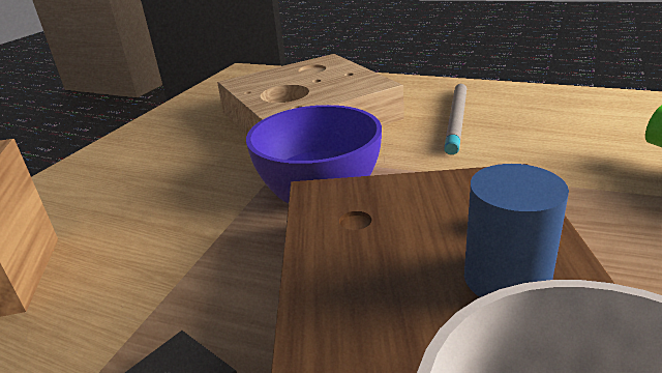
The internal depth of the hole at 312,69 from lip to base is 0.3cm.
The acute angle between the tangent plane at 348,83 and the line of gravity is 90°.
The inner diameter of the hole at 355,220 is 1.8cm.
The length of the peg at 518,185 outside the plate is 4.9cm.
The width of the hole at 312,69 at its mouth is 2.8cm.
